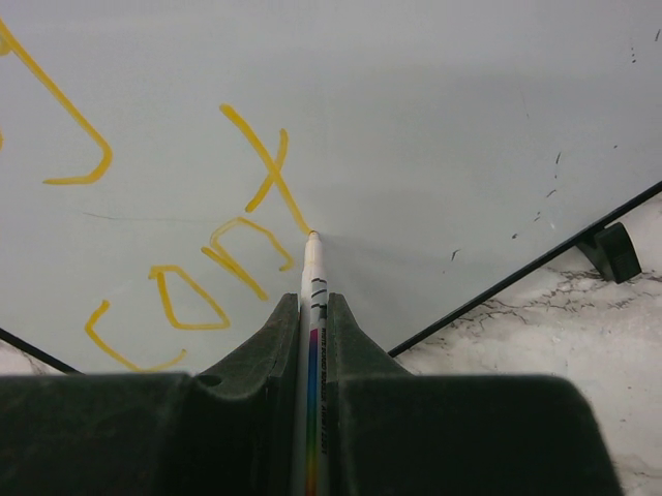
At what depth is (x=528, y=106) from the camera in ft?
0.539

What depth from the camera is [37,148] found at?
0.149 m

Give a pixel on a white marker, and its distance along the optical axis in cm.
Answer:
(313, 310), 13.2 cm

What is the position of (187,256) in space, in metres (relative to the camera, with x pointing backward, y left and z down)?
(-0.182, 0.066, 0.003)

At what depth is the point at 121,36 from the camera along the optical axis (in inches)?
5.22

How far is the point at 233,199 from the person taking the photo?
16.9cm

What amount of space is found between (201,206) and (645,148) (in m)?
0.200

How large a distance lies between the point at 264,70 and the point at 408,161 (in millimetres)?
67

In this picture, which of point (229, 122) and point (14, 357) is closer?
point (229, 122)

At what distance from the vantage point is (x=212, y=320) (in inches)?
8.07

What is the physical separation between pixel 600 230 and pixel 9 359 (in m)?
0.527

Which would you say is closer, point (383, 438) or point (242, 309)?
point (383, 438)

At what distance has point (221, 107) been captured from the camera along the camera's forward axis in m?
0.148

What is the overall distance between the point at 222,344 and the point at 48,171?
11.4cm

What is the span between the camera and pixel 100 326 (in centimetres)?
19.8

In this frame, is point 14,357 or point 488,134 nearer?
point 488,134

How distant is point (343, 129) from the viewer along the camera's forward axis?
6.25 inches

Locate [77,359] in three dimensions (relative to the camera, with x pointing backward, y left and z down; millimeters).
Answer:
(-208, 133, 56)
